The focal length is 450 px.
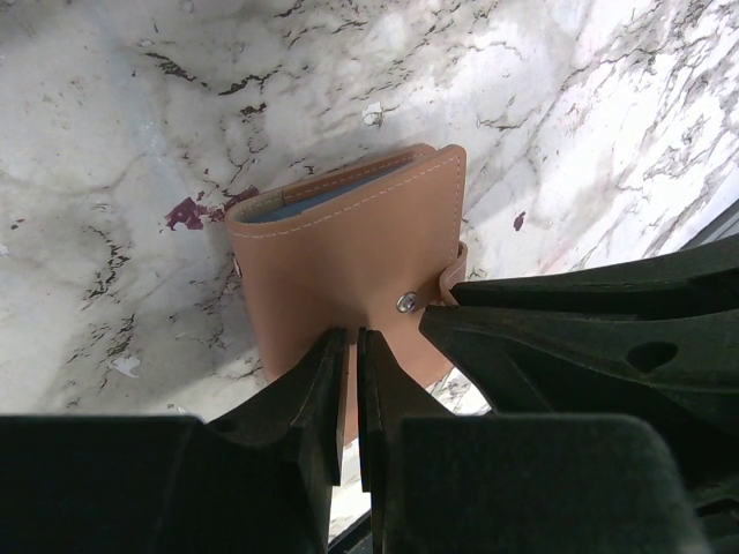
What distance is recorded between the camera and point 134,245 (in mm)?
111

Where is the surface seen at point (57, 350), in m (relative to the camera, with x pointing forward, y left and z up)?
(0.111, 0.079, -0.017)

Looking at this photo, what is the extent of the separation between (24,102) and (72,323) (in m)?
0.052

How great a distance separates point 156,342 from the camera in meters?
0.127

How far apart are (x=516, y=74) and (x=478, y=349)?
0.104 m

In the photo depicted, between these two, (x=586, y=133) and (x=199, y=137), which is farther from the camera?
(x=586, y=133)

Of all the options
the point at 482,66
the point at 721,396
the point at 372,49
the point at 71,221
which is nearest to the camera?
the point at 721,396

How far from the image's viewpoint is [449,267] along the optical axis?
0.165 m

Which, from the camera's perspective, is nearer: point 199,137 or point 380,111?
point 199,137

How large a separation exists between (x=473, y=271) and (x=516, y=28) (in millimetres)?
99

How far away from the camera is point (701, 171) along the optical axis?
1.109 feet

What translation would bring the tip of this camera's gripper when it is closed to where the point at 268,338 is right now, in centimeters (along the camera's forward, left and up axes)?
(-1.4, 2.5, 0.2)

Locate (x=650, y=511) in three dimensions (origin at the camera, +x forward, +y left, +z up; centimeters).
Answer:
(3.0, -1.8, -1.5)

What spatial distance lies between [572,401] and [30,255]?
13.5cm

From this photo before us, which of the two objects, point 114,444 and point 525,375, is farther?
point 525,375

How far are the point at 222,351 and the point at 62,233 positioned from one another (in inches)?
2.28

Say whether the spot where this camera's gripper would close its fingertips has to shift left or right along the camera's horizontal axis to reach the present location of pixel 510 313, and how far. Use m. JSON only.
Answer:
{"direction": "right", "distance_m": 0.047}

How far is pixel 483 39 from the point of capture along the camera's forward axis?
0.149 m

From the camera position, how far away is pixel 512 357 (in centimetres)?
12.8

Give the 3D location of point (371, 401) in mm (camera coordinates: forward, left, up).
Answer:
(89, 0, -23)

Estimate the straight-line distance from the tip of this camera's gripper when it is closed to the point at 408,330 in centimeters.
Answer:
2.8

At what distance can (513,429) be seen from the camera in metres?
0.033

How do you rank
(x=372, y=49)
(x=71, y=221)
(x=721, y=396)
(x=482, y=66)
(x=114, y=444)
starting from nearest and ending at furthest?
1. (x=114, y=444)
2. (x=721, y=396)
3. (x=71, y=221)
4. (x=372, y=49)
5. (x=482, y=66)

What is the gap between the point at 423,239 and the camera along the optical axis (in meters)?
0.147

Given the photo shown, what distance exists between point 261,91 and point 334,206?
0.034 metres

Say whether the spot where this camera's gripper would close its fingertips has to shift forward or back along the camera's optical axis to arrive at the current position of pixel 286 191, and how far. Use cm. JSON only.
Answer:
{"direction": "back", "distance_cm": 2.1}

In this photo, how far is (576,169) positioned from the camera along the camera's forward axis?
0.224 meters
